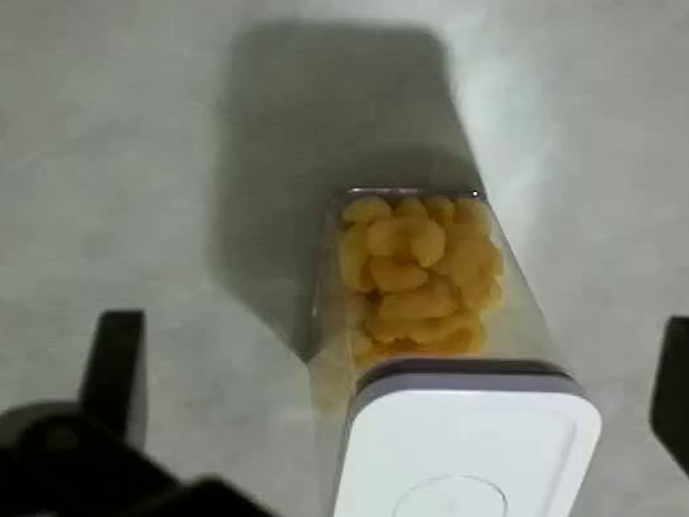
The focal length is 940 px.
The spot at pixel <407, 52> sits 0.477 m from the camera.
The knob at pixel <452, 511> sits 0.444 m from the camera.
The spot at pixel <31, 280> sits 0.546 m from the camera.
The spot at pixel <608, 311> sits 0.601 m from the camera.
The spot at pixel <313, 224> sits 0.540 m from the camera.
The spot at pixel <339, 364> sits 0.491 m from the camera.
